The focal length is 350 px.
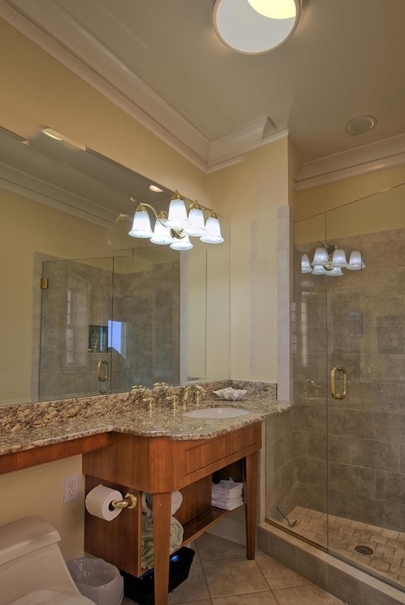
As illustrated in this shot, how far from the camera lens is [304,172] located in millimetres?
2939

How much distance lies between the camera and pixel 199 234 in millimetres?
2411

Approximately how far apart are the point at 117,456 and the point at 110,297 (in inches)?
30.6

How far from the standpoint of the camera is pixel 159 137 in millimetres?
2288

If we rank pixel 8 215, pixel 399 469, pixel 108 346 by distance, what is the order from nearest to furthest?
1. pixel 8 215
2. pixel 108 346
3. pixel 399 469

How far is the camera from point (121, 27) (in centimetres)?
168

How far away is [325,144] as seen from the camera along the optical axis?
2628 mm

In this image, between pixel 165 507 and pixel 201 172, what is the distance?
224 centimetres

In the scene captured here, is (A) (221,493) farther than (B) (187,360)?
No

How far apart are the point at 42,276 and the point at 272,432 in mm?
1676

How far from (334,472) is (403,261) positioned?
59.9 inches

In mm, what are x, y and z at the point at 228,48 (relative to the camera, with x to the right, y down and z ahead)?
(130, -1268, 1807)

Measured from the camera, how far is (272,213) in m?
2.46

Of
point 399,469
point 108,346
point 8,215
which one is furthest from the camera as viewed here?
point 399,469

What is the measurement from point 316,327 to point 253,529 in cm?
132

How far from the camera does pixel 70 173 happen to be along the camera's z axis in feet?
5.54

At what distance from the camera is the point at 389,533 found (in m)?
2.17

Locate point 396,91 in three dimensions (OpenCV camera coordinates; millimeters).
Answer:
(1122, -1217, 2107)

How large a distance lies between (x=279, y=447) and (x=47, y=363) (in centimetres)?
163

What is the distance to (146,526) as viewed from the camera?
1.57 meters

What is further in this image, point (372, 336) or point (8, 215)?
point (372, 336)

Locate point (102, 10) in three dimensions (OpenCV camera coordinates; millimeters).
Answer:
(-442, -1288, 1589)

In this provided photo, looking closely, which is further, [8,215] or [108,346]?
[108,346]
